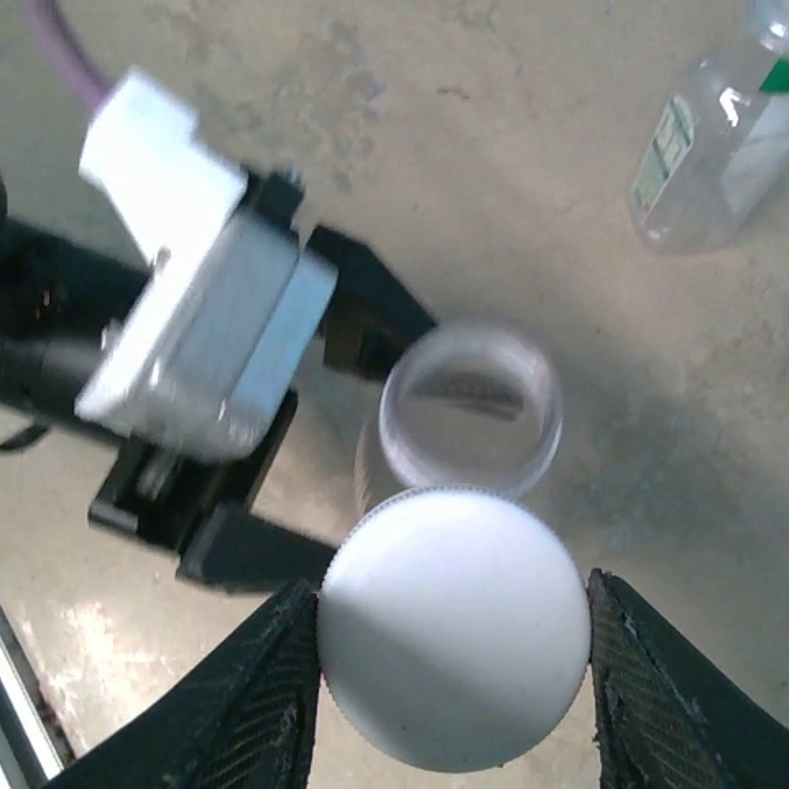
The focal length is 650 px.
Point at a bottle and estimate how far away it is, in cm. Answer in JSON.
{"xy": [737, 110], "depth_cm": 29.2}
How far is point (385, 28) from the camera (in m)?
0.45
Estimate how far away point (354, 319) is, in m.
0.20
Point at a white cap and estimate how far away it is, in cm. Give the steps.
Location: (456, 612)
Edge pixels: (319, 630), (589, 630)
Span in the image = 589 - 319 = 270 px
Real span ~ 3.8 cm
Distance = focal length * real span / span in the image = 650 * 3.8 / 270 = 9.1 cm
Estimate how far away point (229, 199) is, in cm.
12.5
